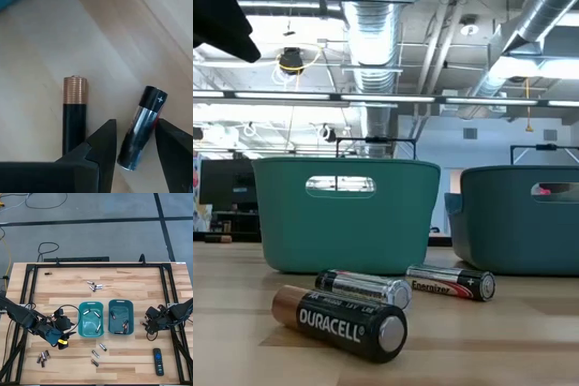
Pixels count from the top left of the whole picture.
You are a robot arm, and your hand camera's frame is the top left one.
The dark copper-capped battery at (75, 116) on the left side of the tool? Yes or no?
Yes.
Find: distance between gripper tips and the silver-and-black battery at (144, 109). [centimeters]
1.5
